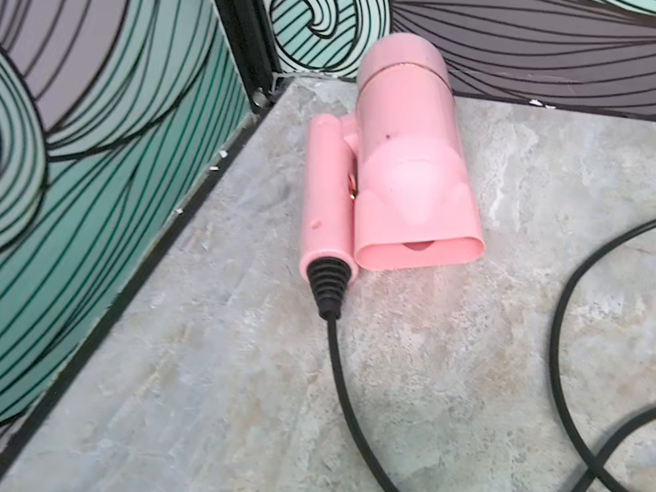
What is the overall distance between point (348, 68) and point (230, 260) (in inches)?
9.17

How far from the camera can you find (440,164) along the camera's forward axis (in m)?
0.247

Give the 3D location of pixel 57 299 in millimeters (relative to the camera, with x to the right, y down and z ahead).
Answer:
(-168, 36, 338)

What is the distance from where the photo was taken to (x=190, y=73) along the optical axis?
1.407ft

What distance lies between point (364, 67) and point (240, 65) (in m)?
0.196

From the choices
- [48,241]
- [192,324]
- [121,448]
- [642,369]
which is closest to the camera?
[642,369]

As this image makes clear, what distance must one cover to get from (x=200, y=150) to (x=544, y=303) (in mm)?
317

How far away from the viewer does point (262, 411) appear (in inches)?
9.19

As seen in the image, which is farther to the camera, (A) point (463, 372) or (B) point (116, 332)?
(B) point (116, 332)

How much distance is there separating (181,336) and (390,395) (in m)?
0.128

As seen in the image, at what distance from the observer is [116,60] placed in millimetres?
374

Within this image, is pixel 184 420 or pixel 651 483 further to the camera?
pixel 184 420

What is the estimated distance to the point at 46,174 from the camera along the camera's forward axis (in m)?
0.335

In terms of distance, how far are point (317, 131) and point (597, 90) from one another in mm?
246

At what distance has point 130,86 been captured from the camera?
0.383 metres

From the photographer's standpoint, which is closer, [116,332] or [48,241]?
[116,332]

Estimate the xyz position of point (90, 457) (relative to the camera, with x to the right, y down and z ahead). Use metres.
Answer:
(-0.113, 0.099, 0.241)

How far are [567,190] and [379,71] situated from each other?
0.146m

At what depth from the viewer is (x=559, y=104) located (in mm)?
377

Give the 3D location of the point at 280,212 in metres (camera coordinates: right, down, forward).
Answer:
(-0.029, -0.019, 0.332)

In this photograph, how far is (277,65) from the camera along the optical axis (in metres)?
0.480

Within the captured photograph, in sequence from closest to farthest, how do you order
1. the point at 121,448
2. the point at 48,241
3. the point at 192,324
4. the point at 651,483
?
1. the point at 651,483
2. the point at 121,448
3. the point at 192,324
4. the point at 48,241

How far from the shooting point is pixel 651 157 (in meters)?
0.295
